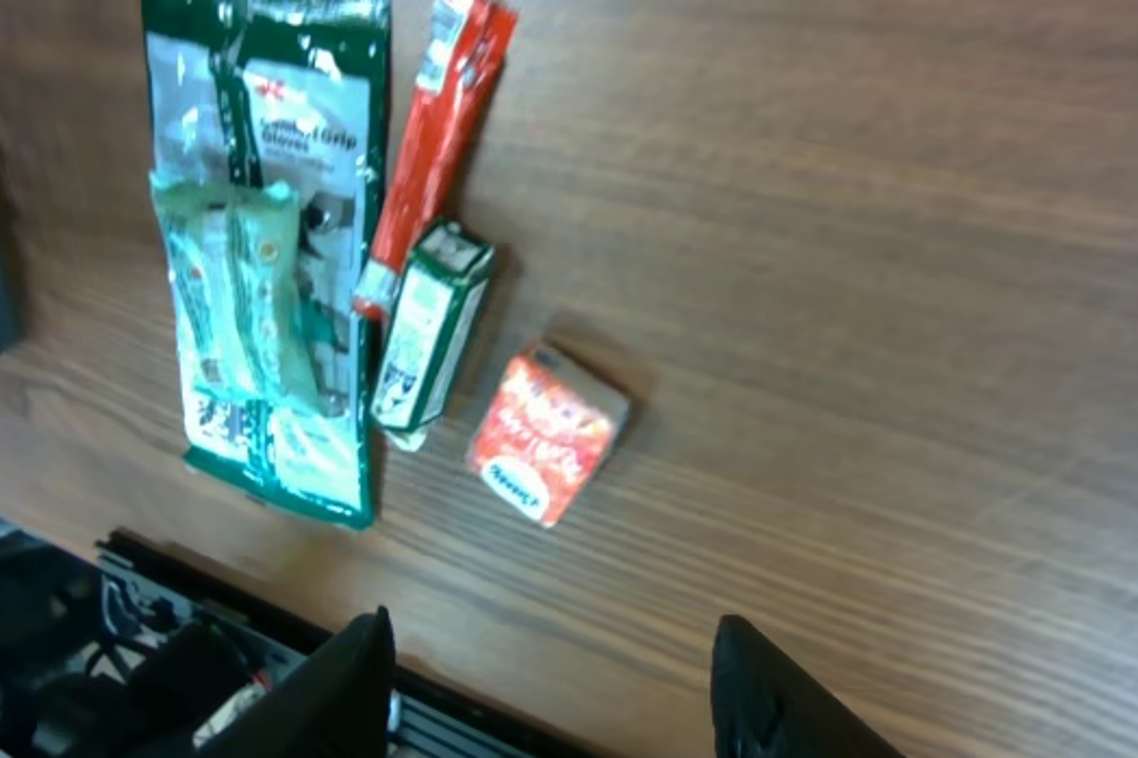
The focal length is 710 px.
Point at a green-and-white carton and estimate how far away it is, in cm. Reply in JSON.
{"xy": [450, 257], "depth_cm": 30.4}
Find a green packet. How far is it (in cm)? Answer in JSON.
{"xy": [266, 66], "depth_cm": 31.1}
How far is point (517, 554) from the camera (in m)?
0.390
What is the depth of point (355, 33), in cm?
29.7
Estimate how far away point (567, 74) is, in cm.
27.2
